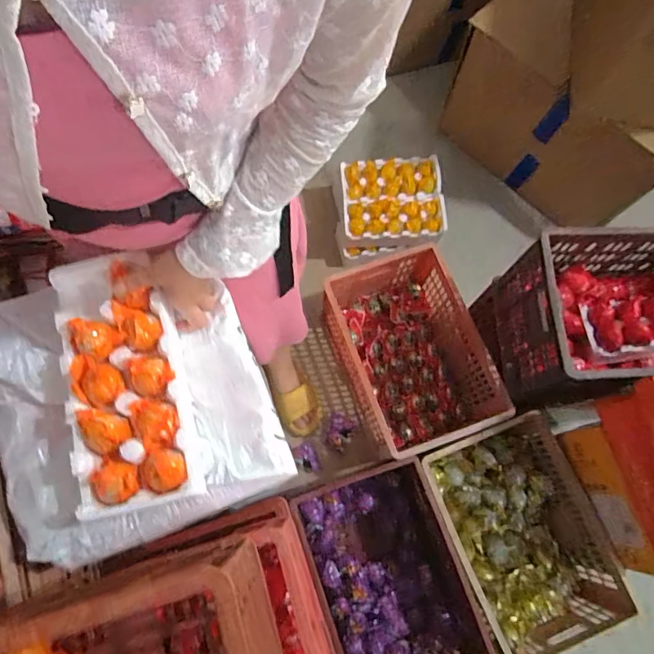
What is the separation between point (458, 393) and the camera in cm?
128.6

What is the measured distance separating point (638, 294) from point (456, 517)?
656 mm

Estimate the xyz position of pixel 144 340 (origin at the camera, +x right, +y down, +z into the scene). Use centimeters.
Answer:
(-21.1, 1.7, 53.3)

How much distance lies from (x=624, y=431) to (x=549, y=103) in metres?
0.959

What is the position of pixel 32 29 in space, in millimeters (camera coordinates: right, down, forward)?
(-129, -130, 207)

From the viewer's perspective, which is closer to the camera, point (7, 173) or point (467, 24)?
point (7, 173)

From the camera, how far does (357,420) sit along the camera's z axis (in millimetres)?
1308

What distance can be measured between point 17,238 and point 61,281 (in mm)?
703

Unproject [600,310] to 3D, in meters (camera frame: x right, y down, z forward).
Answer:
(0.602, -0.033, 1.070)

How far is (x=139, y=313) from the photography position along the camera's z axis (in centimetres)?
52.7

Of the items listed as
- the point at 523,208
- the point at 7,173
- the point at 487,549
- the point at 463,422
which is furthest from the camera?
the point at 523,208

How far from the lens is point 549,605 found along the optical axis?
3.487 feet

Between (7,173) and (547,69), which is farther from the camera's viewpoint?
(547,69)

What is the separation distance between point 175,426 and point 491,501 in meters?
0.906

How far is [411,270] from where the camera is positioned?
133.8cm

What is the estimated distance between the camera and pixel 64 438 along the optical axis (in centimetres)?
54.3

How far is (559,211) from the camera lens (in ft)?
4.721

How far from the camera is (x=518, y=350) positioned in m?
1.101

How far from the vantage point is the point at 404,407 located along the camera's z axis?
1293 mm

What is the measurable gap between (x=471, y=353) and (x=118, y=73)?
1.095 m

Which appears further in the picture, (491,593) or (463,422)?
(463,422)

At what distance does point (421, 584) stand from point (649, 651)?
711 millimetres

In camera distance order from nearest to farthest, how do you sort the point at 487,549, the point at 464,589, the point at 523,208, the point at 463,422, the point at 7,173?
1. the point at 7,173
2. the point at 464,589
3. the point at 487,549
4. the point at 463,422
5. the point at 523,208
